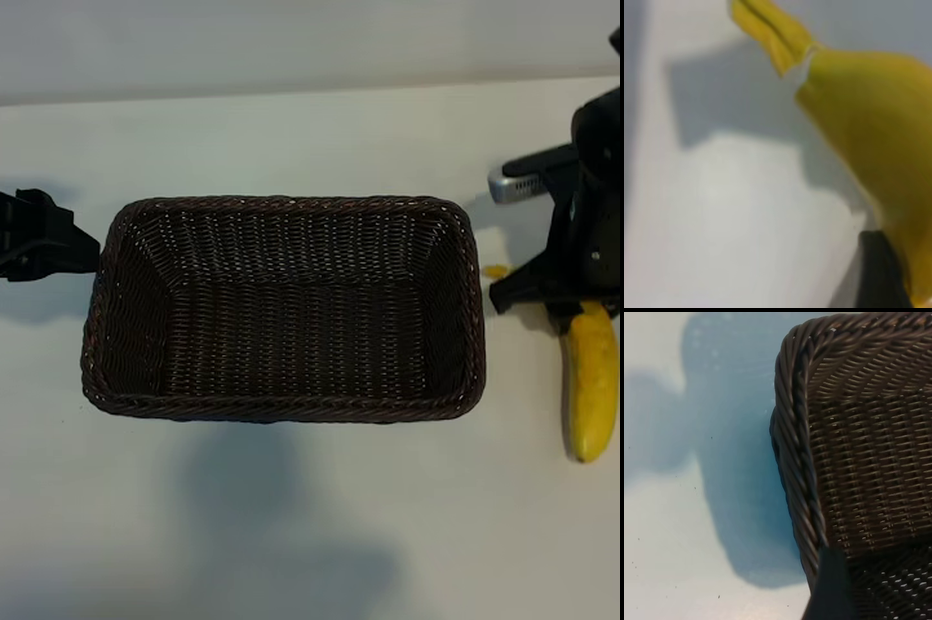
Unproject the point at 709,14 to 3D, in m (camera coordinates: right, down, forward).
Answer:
(-0.027, -0.056, 0.133)

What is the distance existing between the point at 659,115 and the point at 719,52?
38mm

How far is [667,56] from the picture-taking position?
0.138m

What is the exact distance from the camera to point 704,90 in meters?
0.142

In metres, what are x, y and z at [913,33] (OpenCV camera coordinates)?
(0.058, -0.051, 0.138)

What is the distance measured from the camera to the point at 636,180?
0.154 m

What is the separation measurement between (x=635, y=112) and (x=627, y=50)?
0.083ft

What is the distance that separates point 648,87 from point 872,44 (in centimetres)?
9.7

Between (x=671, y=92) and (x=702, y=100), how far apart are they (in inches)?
0.51

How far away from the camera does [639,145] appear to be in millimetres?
149

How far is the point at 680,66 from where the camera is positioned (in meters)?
0.139

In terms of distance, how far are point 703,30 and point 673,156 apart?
0.056 meters

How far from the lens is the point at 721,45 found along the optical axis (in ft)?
0.448

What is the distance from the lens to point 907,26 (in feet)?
0.450

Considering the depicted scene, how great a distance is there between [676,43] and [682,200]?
7.0 cm

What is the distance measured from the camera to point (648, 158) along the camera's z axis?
0.151m

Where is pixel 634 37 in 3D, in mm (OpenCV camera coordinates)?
(-58, -47, 135)

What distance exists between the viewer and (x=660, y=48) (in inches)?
5.38
